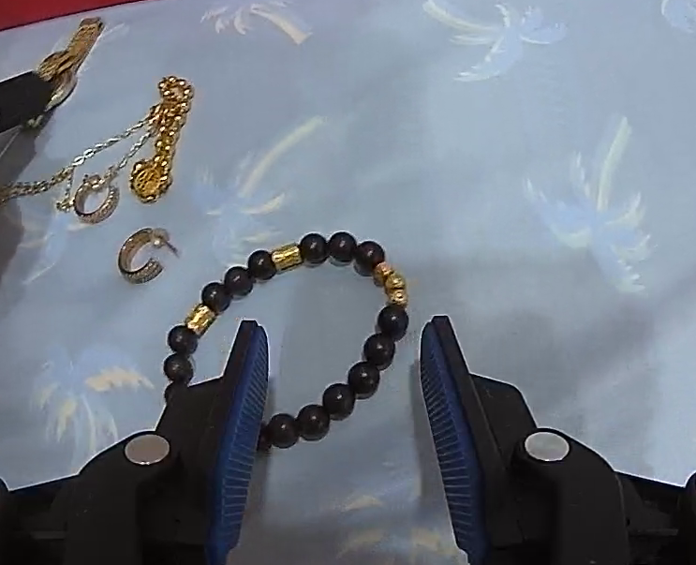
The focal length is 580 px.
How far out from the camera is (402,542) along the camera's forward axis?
0.13 m

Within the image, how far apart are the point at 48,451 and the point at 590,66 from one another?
0.21m

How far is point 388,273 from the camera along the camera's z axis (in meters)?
0.15

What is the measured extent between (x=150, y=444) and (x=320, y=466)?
66 millimetres

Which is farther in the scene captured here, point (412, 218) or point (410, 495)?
point (412, 218)

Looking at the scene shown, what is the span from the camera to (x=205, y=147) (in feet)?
0.62

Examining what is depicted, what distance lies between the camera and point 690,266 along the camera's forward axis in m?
0.14

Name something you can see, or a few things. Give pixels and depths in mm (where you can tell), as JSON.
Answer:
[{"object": "black bead bracelet", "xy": [340, 246]}, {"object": "gold chain", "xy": [162, 148]}, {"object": "watch", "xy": [73, 54], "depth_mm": 229}]

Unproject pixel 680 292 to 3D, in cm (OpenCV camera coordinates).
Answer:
(8.8, 0.5, 13.7)

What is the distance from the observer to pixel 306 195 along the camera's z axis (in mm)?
174

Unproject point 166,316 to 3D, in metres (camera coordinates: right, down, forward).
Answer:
(-0.054, 0.011, 0.167)

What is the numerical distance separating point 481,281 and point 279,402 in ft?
0.20

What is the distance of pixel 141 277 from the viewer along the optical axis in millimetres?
173

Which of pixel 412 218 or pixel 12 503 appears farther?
pixel 412 218

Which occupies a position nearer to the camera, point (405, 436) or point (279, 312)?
point (405, 436)

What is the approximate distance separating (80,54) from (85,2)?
0.04m

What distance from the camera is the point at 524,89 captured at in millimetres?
173

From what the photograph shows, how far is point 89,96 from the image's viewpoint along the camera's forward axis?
0.713ft
